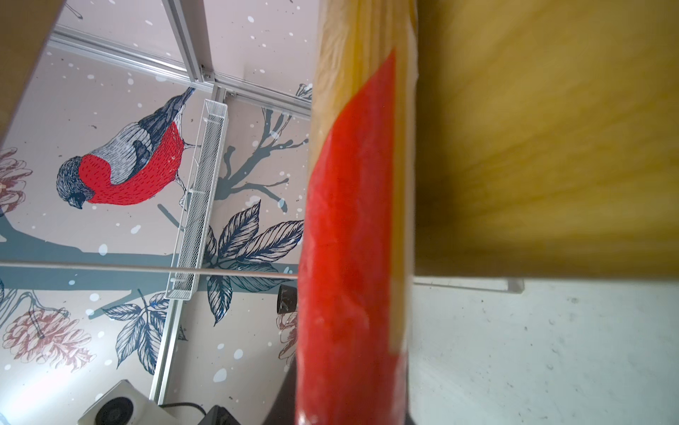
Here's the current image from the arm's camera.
distance from point <109, 332> to point <179, 25> (cm): 66
which nearer point <502, 367> vs point <109, 332>: point <502, 367>
point-to-point distance point <95, 136>–point <502, 367> (cm): 89
